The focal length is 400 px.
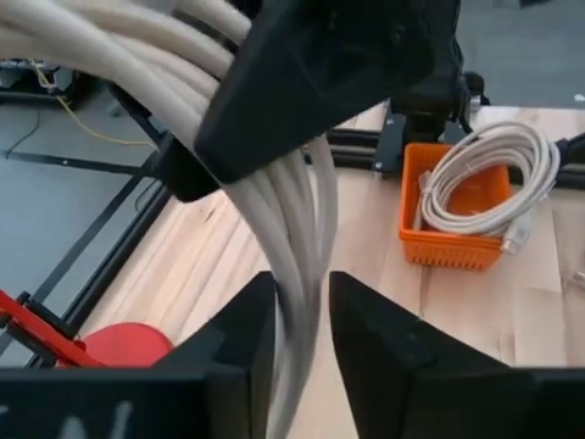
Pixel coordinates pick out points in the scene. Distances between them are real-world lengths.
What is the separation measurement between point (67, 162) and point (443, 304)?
8.132 ft

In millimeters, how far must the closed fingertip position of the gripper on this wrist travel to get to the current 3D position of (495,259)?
389

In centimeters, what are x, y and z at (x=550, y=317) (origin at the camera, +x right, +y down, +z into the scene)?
(26.4, 10.1, 41.8)

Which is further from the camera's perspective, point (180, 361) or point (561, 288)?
point (561, 288)

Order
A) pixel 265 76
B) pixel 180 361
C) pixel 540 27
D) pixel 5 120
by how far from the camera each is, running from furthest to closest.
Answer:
1. pixel 5 120
2. pixel 540 27
3. pixel 265 76
4. pixel 180 361

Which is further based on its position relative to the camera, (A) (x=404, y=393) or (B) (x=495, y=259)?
(B) (x=495, y=259)

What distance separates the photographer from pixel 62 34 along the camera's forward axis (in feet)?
0.23

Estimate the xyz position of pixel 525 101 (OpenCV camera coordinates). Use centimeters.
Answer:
(120.3, -60.8, 210.7)

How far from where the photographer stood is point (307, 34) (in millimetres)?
95

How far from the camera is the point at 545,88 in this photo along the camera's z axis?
216.3 centimetres

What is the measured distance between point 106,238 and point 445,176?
173.9 cm

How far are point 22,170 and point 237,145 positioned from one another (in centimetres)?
282.8

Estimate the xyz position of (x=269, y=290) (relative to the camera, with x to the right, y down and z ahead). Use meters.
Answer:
(-0.005, 0.017, 0.093)

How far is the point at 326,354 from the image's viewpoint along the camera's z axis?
419 millimetres

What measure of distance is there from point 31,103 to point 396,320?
3657mm

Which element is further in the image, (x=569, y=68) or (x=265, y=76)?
(x=569, y=68)

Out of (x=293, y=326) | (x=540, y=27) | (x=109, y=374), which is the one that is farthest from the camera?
(x=540, y=27)

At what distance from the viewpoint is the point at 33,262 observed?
1.79 m

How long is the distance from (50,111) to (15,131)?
283mm

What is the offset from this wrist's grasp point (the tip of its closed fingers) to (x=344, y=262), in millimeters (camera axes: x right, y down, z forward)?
(60, 34, 389)

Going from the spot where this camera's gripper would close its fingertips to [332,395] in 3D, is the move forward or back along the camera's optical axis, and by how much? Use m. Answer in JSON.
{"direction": "forward", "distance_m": 0.279}

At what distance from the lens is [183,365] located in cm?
5.9

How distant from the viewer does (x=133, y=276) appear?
0.52 m

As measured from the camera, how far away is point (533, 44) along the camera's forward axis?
97.60 inches

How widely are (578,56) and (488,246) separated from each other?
8.386ft

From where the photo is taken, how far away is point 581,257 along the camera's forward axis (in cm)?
46.1

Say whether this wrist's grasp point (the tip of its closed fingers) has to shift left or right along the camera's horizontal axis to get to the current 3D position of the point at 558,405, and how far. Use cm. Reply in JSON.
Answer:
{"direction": "right", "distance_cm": 2.1}
